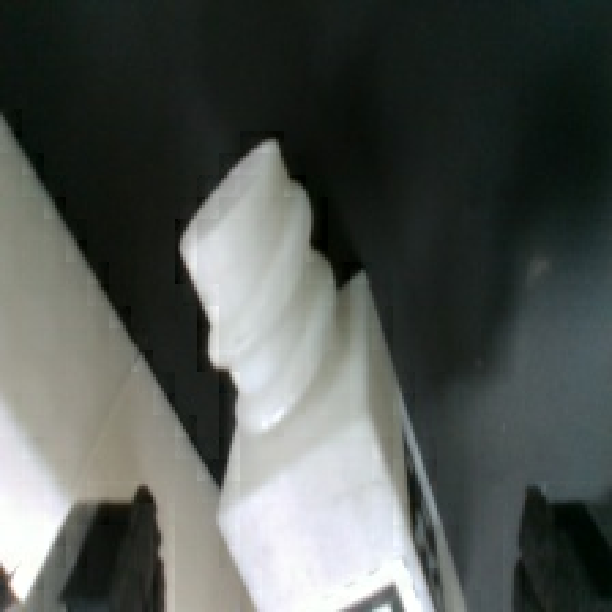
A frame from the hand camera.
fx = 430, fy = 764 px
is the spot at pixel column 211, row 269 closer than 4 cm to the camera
No.
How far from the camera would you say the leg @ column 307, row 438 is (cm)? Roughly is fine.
It's 7 cm away.
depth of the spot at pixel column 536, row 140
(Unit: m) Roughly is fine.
Roughly 0.08 m.
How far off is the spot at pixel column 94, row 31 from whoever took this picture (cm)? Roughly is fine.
It's about 9 cm away.
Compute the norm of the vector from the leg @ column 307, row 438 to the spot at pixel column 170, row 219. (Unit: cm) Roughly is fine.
They're about 4 cm apart.
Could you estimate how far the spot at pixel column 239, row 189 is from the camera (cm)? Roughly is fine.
Roughly 7 cm from the viewpoint.
